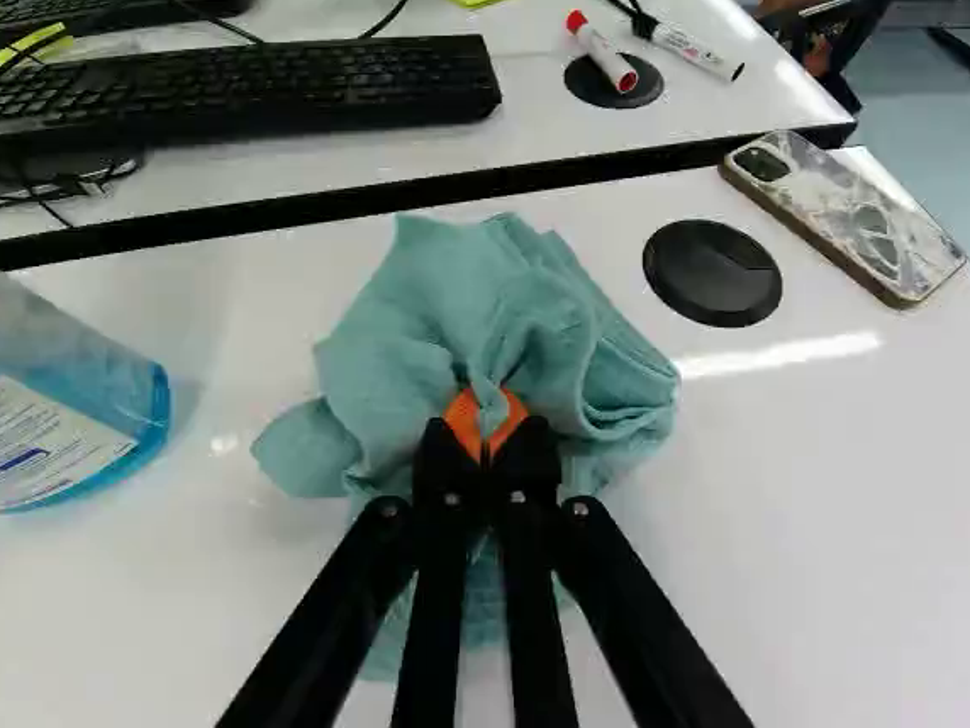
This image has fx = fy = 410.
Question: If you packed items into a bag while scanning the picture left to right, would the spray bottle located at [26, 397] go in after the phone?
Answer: no

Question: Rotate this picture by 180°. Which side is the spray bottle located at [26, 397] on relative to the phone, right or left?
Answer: right

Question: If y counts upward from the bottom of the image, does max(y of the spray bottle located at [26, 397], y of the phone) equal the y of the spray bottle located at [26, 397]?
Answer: no

